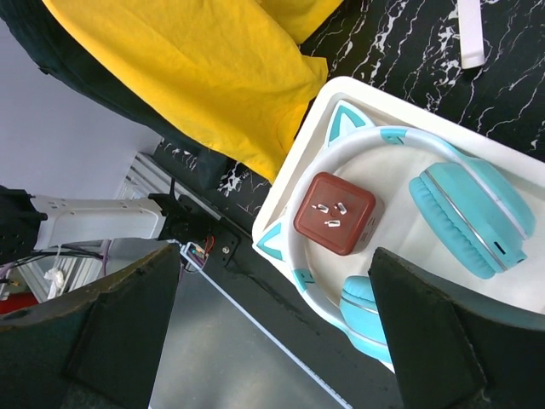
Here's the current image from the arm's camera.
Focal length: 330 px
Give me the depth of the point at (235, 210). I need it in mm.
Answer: about 698 millimetres
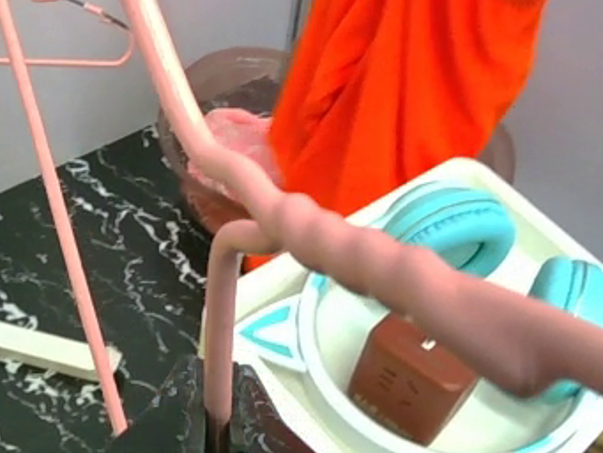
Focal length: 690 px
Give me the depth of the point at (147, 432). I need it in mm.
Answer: about 94 millimetres
